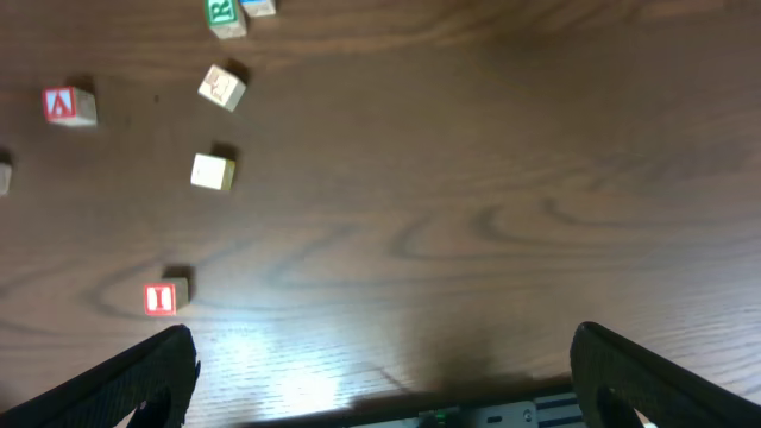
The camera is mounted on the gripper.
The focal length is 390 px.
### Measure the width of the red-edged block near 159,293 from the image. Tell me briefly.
The red-edged block near 159,293 measures 3.2 cm across.

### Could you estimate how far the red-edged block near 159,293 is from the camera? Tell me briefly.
The depth of the red-edged block near 159,293 is 38.1 cm.

